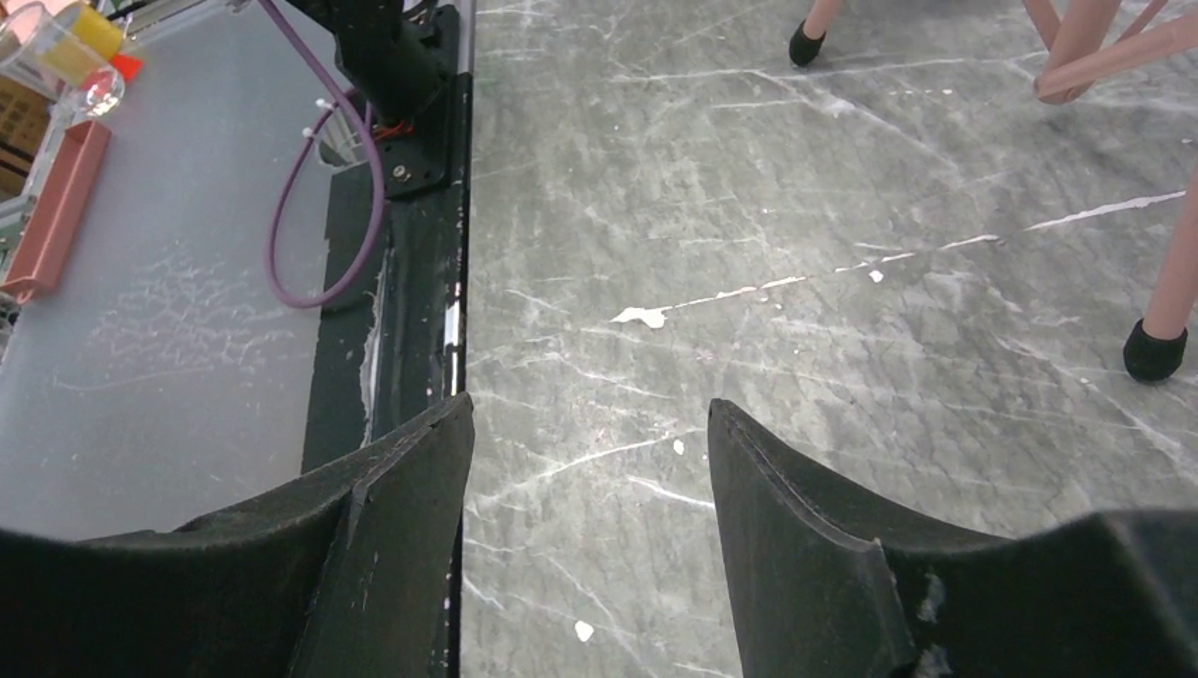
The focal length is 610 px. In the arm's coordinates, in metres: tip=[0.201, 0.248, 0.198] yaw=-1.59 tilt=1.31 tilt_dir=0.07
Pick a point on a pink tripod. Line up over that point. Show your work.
Pink tripod: at (1084, 62)
Where the gripper would land: (720, 518)
Gap right in the image ≈ 0.183 m
Gap up in the image ≈ 0.172 m
Image right, in the arm's axes = (cos(yaw), sin(yaw)) = (cos(-1.59), sin(-1.59)) = (-0.019, -1.000)
Image up, in the arm's axes = (-sin(yaw), cos(yaw)) = (1.000, -0.019)
Move = gap right × image right + gap up × image up = 0.183 × (-0.019, -1.000) + 0.172 × (1.000, -0.019) = (0.169, -0.186) m
Goal = tip + move = (0.201, 0.248) + (0.169, -0.186) = (0.370, 0.062) m
Distance to move = √(0.169² + (-0.186)²) = 0.251 m
Lined up already (within 0.02 m)? 0.251 ≥ 0.02, so no
